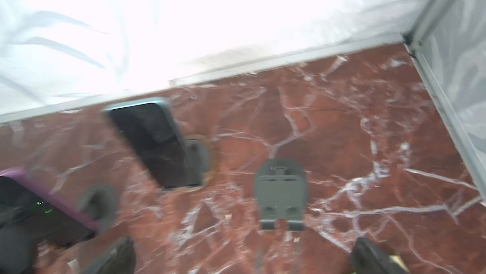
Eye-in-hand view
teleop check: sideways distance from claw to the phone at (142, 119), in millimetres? Roughly 104 mm left.
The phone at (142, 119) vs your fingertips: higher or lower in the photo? The phone at (142, 119) is higher in the photo.
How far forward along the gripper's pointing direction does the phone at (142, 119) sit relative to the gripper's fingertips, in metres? 0.152 m.
